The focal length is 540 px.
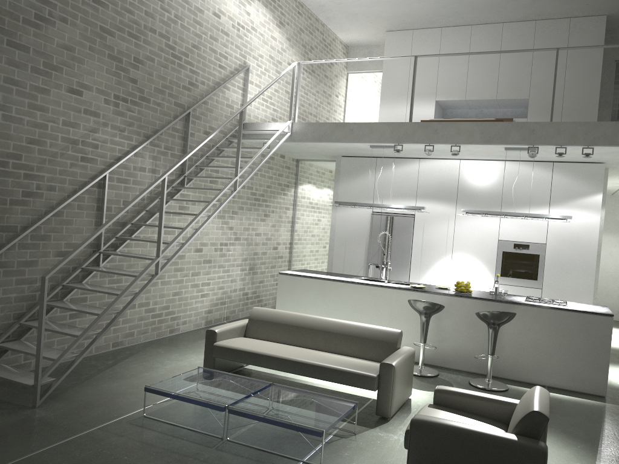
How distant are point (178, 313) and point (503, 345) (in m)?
4.42

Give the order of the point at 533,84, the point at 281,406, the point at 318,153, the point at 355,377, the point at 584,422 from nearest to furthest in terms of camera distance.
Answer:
the point at 281,406, the point at 355,377, the point at 584,422, the point at 318,153, the point at 533,84

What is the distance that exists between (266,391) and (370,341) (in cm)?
141

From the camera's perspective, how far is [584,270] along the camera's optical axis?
8.04 metres

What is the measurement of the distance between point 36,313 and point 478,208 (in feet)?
21.3

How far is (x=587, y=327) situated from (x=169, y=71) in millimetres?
6119

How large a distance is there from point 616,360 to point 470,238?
291cm

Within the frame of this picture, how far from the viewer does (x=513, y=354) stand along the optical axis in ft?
21.8

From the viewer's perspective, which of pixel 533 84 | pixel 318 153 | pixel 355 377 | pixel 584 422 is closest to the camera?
pixel 355 377

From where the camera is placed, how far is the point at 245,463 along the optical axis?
386 cm

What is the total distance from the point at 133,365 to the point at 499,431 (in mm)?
4138

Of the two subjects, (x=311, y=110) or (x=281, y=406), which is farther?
(x=311, y=110)

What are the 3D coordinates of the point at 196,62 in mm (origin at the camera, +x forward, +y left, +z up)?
(7586, 1604, 2400)

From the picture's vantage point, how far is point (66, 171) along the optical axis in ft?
18.8

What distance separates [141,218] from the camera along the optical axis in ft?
22.5

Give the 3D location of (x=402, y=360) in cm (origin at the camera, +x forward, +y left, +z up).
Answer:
(514, -89, -123)

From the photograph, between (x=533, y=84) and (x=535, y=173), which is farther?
(x=533, y=84)

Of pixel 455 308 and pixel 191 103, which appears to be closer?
pixel 455 308

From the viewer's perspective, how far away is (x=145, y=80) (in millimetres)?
6702

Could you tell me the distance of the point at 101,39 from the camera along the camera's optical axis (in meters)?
6.03

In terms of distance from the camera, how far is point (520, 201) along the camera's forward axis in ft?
27.6

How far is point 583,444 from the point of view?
4745 mm

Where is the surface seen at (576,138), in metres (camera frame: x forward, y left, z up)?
(6.76, -3.37, 1.18)
